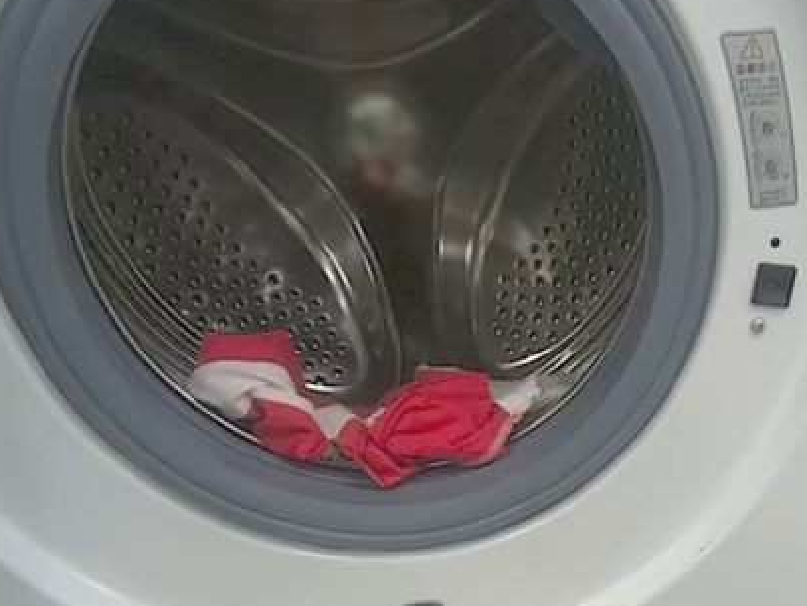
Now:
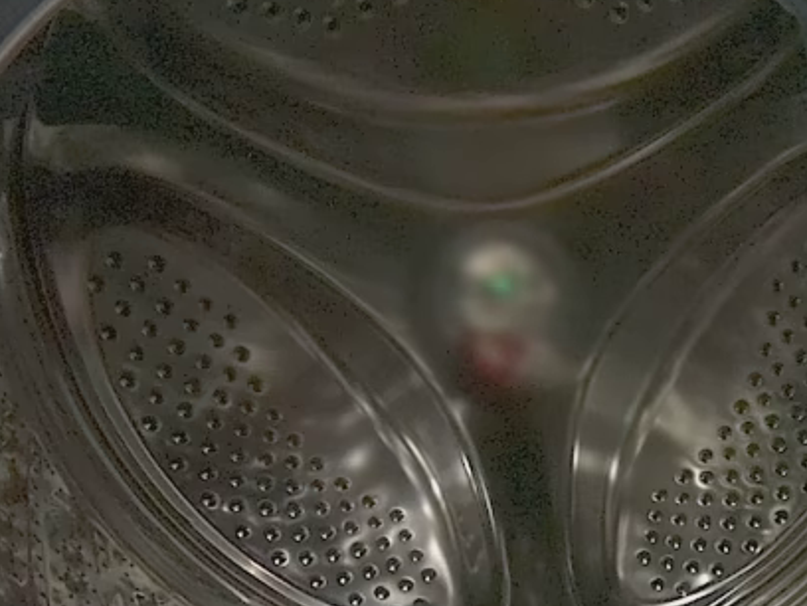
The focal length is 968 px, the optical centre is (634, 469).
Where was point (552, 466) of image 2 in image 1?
[426, 259]
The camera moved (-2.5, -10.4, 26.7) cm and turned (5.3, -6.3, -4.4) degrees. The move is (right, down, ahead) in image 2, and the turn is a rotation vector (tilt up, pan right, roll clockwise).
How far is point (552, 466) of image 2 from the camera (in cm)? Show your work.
In image 1: (426, 259)
Lens distortion: small
With the camera's turn undone = (426, 259) rotated by (-5.3, 6.3, 4.4) degrees = (550, 343)
Parallax in y = 343 - 466 = -123 px
Pixels from centre = 343 - 469 = -126 px
Depth = (focal length * move down - pixels from centre * move ahead) / parallax = (968 * (-10.4) - (-126) * 26.7) / (-123) = (-10067.2 - (-3364.2)) / (-123) = -6703 / (-123) = 54.5 cm
